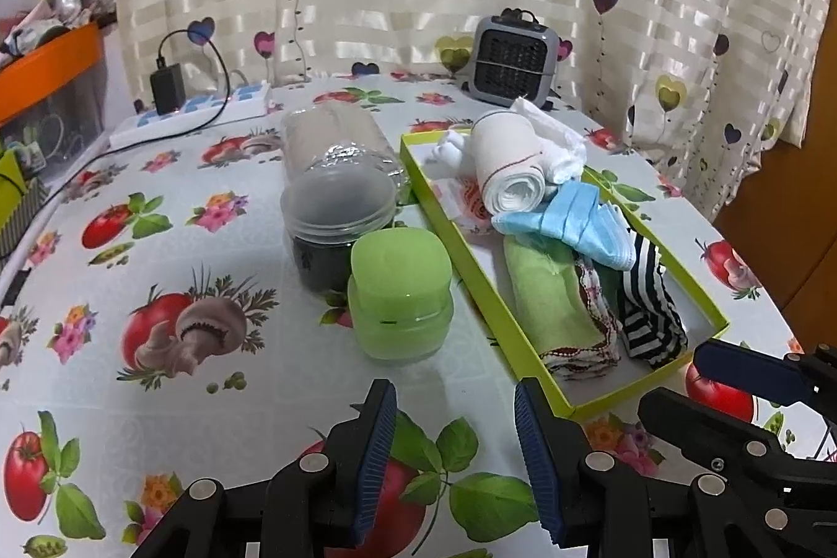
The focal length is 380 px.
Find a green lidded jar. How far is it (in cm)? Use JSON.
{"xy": [401, 296], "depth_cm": 16.9}
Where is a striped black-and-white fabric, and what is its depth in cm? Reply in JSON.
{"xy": [649, 317], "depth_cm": 21.6}
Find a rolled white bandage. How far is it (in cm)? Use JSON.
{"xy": [508, 168], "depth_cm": 22.6}
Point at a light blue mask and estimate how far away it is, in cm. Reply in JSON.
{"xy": [570, 226], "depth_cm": 20.6}
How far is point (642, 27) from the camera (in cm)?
46.0
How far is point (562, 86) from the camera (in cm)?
64.6
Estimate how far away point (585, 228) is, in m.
0.204
